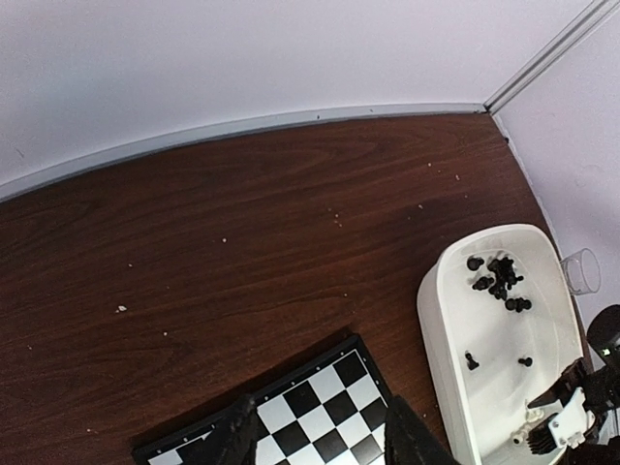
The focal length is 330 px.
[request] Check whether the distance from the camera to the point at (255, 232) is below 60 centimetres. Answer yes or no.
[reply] yes
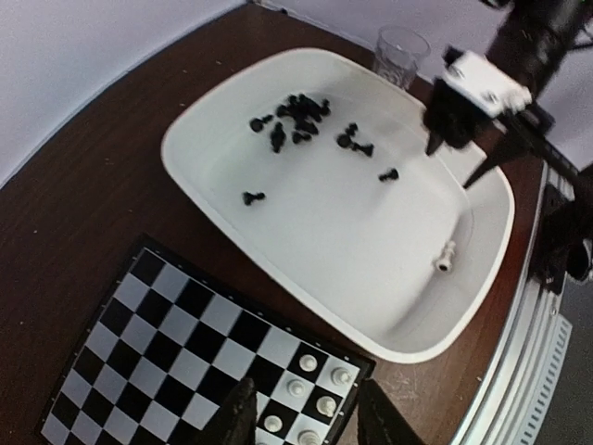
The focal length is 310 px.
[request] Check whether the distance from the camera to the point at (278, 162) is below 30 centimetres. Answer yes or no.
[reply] no
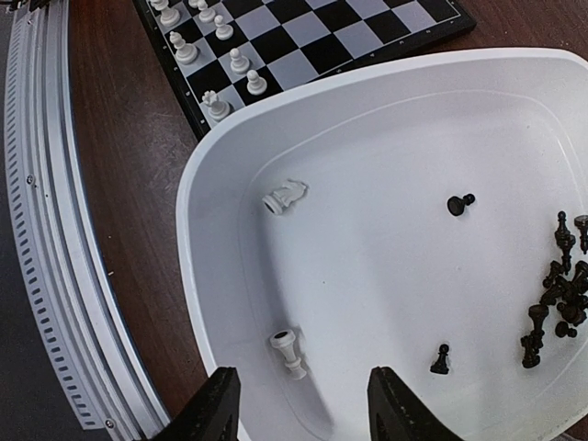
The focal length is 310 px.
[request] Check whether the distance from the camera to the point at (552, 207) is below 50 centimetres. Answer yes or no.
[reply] yes
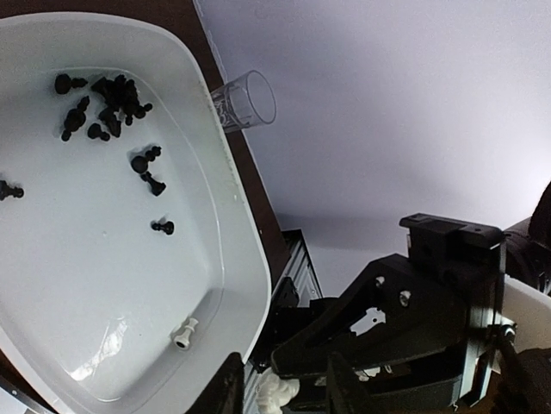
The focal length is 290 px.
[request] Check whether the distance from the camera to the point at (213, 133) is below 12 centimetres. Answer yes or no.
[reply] no
